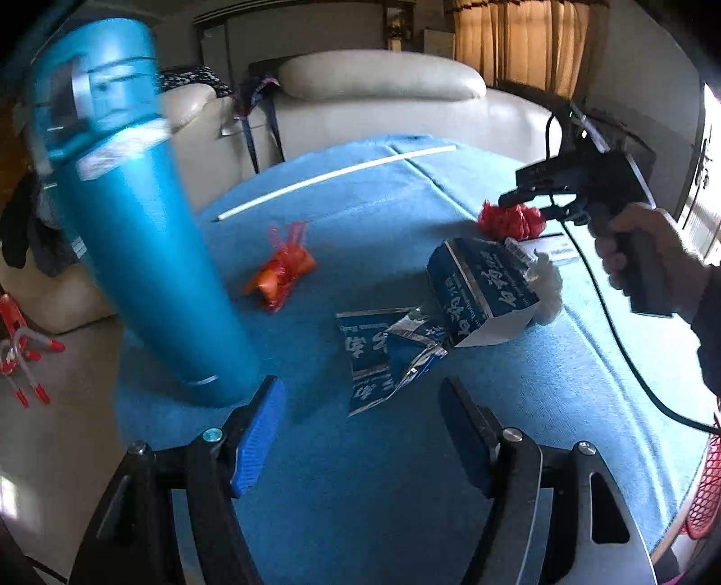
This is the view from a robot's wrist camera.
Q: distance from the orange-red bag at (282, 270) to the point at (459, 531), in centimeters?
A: Approximately 24.1 centimeters.
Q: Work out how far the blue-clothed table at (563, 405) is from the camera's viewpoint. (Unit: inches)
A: Around 6.2 inches.
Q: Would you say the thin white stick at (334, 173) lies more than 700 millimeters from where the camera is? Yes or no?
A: No
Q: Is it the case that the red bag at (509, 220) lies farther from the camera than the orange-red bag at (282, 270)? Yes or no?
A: Yes
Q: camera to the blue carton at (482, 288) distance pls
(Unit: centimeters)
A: I'd estimate 19.0 centimeters.
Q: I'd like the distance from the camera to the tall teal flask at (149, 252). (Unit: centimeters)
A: Depth: 9.2 centimeters.
